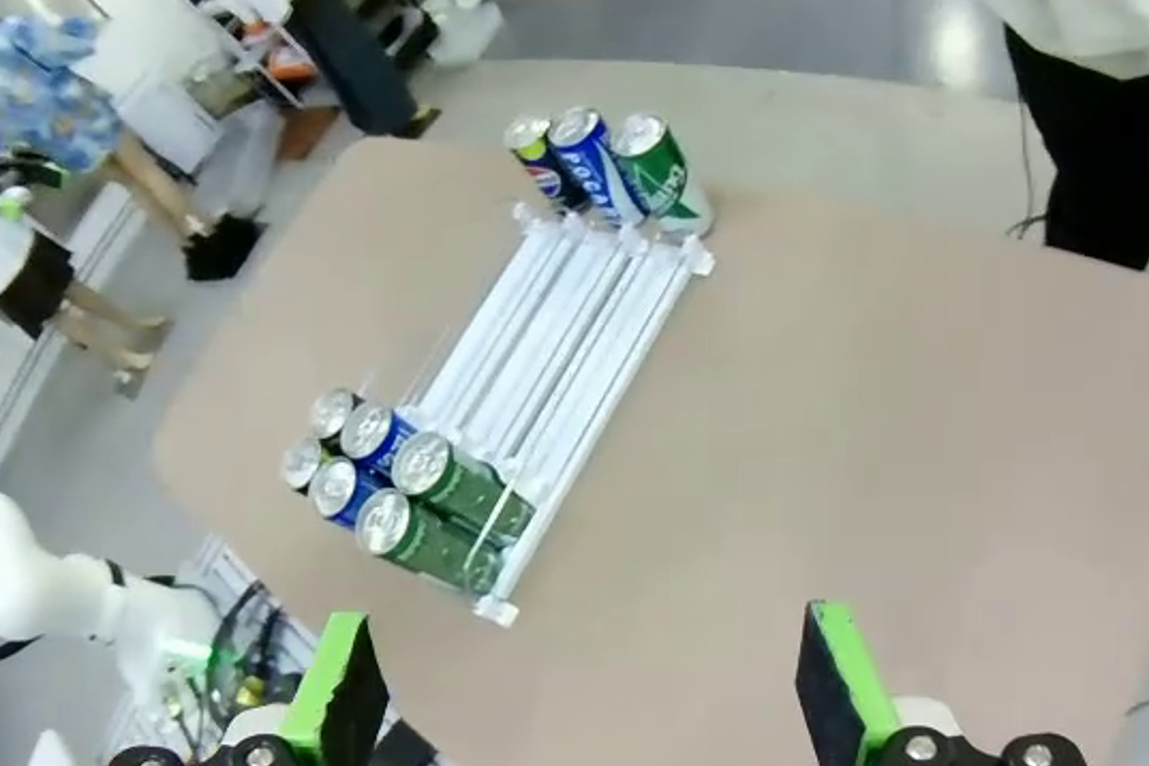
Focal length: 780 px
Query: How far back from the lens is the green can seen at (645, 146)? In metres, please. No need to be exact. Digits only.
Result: 0.65
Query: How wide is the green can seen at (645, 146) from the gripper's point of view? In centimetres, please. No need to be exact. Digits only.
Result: 5
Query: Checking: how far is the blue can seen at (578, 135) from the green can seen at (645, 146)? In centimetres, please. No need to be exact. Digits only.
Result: 8
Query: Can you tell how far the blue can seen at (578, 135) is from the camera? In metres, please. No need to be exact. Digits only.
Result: 0.69
